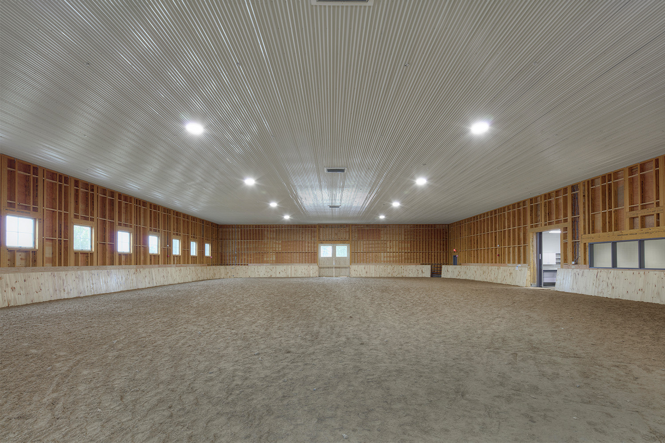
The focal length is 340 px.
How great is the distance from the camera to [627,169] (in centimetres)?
1100

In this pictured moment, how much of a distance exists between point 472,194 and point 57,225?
16.5 m

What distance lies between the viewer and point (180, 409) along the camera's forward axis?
10.2 ft

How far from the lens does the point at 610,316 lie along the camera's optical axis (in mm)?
7711

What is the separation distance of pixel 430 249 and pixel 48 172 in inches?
995

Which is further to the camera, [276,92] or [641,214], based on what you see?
[641,214]

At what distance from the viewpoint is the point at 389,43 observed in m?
4.79

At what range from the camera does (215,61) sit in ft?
17.1

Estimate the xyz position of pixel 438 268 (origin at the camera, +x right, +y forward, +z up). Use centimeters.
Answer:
(892, 2845, -395)

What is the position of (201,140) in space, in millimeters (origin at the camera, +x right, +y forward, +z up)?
(-3391, 8703, 2087)

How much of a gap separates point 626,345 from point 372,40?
6.02 meters

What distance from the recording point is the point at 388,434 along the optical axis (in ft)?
8.86

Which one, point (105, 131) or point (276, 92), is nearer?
point (276, 92)

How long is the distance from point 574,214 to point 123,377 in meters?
15.9

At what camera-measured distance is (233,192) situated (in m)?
15.1

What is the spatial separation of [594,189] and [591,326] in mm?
8300

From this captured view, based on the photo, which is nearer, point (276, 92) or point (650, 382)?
point (650, 382)

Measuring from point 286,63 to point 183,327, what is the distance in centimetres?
520

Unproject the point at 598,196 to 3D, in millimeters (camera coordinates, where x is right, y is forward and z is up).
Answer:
(9840, 12469, 926)

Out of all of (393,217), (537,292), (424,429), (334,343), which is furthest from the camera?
(393,217)

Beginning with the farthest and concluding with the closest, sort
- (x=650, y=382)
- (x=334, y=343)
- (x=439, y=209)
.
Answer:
(x=439, y=209) → (x=334, y=343) → (x=650, y=382)

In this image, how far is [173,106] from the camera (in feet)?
22.2

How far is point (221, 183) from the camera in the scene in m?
13.4
